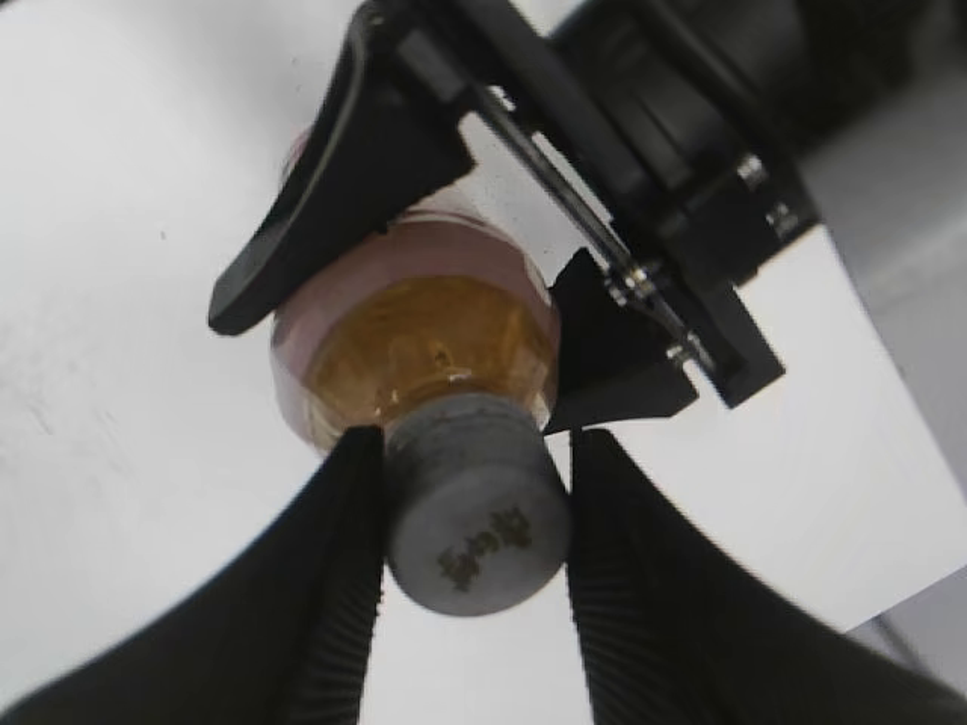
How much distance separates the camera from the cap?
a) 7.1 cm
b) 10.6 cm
b) 10.6 cm
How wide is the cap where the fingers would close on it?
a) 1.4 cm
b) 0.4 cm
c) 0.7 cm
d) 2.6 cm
d) 2.6 cm
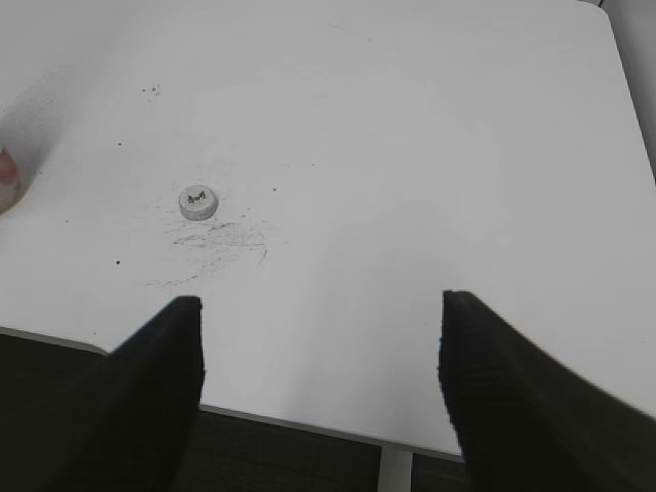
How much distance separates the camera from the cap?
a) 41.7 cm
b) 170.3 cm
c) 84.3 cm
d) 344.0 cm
a) 41.7 cm
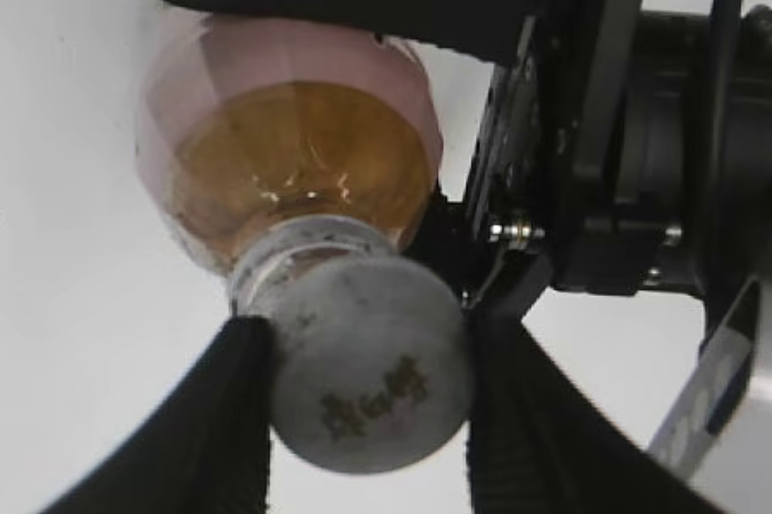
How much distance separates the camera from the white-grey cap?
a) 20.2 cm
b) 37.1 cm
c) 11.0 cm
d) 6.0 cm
c) 11.0 cm
